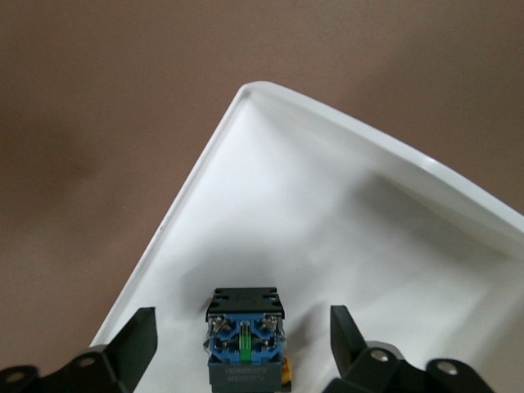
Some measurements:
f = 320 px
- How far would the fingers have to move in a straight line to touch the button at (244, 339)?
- Roughly 2.4 cm.
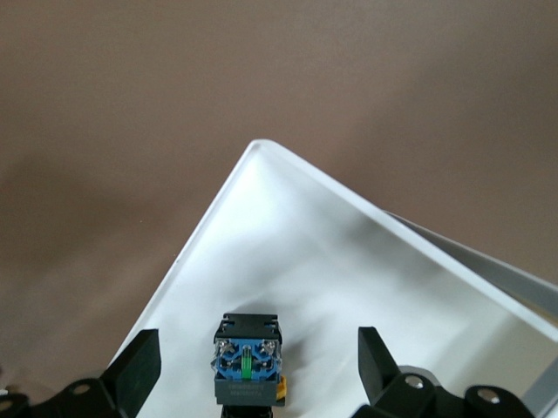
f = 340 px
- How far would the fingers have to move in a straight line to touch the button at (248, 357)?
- Roughly 2.0 cm.
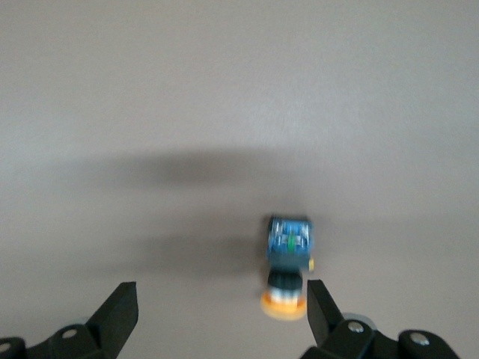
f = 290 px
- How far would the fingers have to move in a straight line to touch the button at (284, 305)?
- Roughly 9.0 cm.
